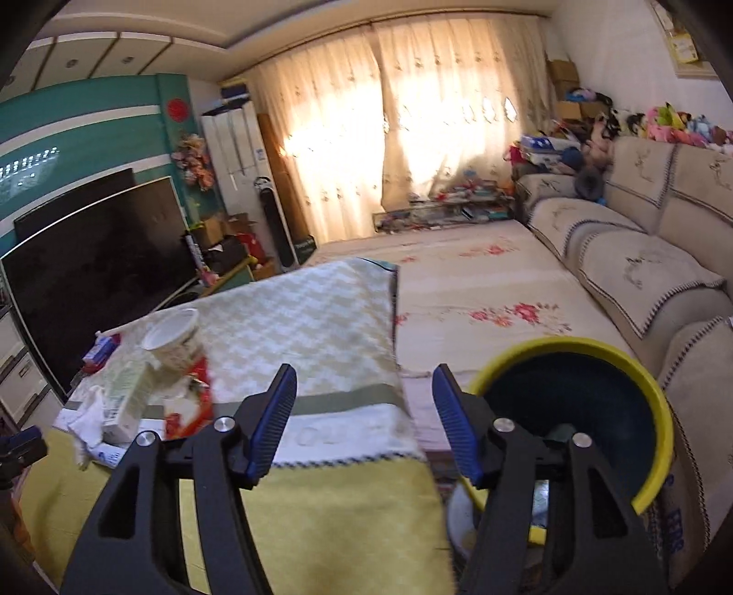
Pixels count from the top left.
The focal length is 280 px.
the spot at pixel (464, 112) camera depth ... 2.1 meters
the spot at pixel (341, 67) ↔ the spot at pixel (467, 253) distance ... 2.2 meters
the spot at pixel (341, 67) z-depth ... 2.0 meters
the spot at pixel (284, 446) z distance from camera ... 0.2 meters
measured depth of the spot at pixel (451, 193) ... 2.4 meters
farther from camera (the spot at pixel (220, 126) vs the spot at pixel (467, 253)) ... the spot at pixel (220, 126)
